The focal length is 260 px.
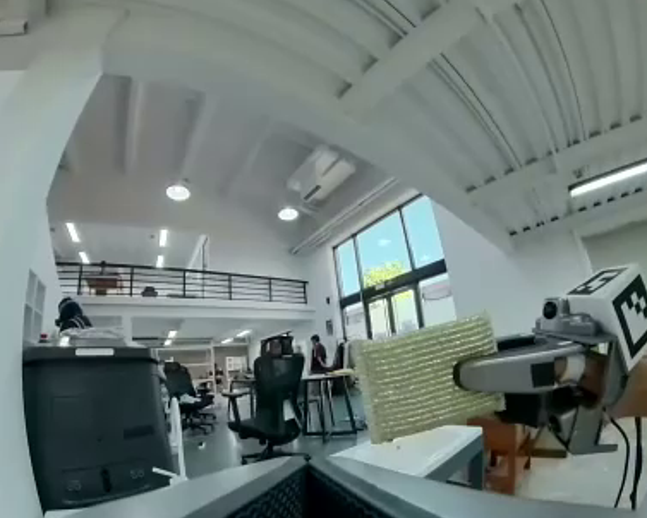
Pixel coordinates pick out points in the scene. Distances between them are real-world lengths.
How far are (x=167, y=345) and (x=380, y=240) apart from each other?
582.8 cm

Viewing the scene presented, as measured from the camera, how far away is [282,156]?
575.4 cm

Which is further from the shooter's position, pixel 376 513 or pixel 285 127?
pixel 285 127

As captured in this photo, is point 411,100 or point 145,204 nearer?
point 411,100

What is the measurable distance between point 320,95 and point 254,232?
5.959 m

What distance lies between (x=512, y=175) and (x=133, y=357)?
11.126ft

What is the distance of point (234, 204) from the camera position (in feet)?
22.539

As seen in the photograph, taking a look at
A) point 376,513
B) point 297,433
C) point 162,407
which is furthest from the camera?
point 297,433

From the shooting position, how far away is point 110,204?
15.639 feet

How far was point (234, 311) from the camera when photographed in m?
6.359

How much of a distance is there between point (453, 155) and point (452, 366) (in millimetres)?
2590

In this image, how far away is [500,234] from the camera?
12.015ft

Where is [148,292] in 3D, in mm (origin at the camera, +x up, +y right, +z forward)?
(-591, -4003, 5213)

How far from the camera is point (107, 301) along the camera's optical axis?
4.306 metres

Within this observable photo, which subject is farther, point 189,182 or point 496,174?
point 189,182

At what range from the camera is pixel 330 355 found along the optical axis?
264.16 inches

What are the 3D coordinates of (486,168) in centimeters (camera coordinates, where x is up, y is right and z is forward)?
(97.9, 162.6, 245.4)

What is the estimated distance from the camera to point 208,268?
623.0 cm

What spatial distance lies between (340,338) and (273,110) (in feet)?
20.037

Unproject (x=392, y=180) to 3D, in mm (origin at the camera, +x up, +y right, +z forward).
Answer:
(1708, 1457, 5624)

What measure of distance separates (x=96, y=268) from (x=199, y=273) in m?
2.433

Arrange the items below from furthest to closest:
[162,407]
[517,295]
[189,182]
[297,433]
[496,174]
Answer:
[189,182] → [517,295] → [496,174] → [297,433] → [162,407]

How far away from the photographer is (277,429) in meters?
1.537
